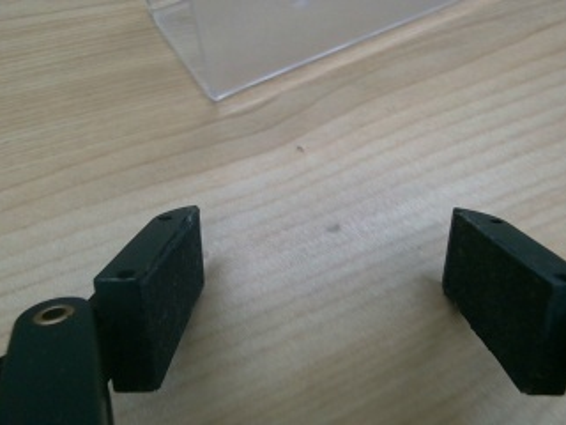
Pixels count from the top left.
Query: Work out which of point (36, 200) and point (163, 273) is closer to the camera.
Result: point (163, 273)
Query: How much distance separates the camera from point (356, 199), in m? Number only.
Result: 0.121
Query: Work out which of point (400, 96) and point (250, 270) is closer to the camera.
Result: point (250, 270)
Query: How far does point (80, 254) lie from the point of view of this shot, in m? Number only.
Result: 0.112
